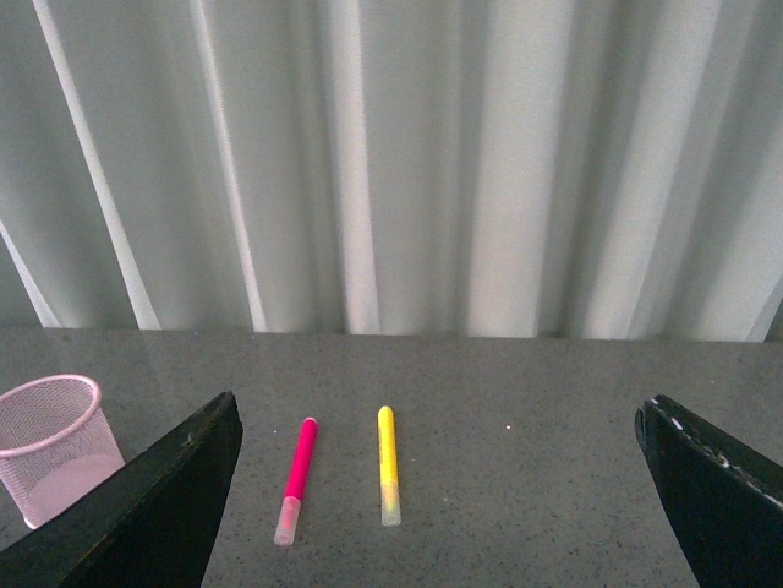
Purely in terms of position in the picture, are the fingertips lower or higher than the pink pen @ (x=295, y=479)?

higher

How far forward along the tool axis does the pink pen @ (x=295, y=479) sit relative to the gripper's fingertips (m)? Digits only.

0.218

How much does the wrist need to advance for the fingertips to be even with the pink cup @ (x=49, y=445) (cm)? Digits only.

17.5

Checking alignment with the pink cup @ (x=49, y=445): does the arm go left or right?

left

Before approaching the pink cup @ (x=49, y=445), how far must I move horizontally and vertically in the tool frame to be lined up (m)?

left: 0.259 / down: 0.198

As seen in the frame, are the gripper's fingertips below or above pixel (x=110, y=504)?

above

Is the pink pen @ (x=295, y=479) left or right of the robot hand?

left

